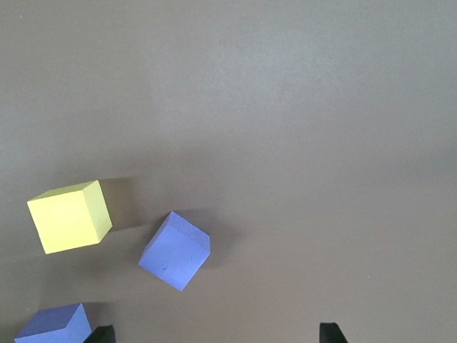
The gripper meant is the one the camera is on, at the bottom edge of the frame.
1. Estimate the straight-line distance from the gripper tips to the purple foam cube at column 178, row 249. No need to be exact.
24 centimetres
